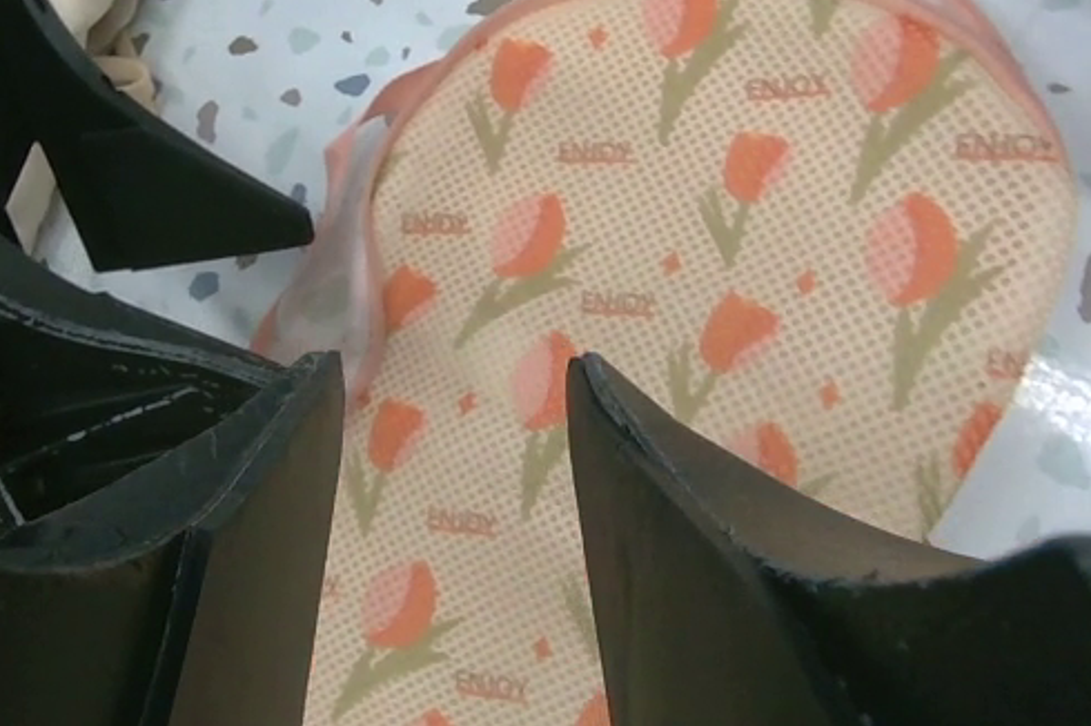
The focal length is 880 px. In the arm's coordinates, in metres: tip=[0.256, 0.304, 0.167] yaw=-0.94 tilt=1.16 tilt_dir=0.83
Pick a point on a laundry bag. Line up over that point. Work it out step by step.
Laundry bag: pixel (749, 163)
Where the gripper would land: (645, 424)
Gap right in the image ~ 0.042 m
Gap up in the image ~ 0.071 m
Image right, in the arm's axes = (cos(yaw), sin(yaw)) = (cos(-0.94), sin(-0.94)) = (0.590, -0.808)
Image up, in the arm's axes = (-sin(yaw), cos(yaw)) = (0.808, 0.590)
Move = gap right * image right + gap up * image up = 0.042 * (0.590, -0.808) + 0.071 * (0.808, 0.590) = (0.082, 0.008) m
Target = tip + move = (0.256, 0.304) + (0.082, 0.008) = (0.338, 0.312) m
Length of the move = sqrt(0.082**2 + 0.008**2) = 0.082 m
Lined up already (within 0.02 m)? 0.082 >= 0.02, so no
